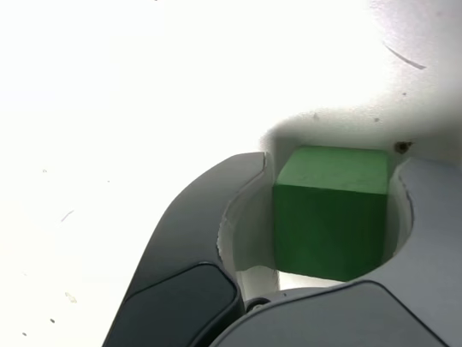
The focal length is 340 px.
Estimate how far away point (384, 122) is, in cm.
13.5
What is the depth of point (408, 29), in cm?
11.8
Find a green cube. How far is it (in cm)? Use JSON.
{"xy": [329, 190], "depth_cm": 11.1}
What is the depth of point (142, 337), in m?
0.062
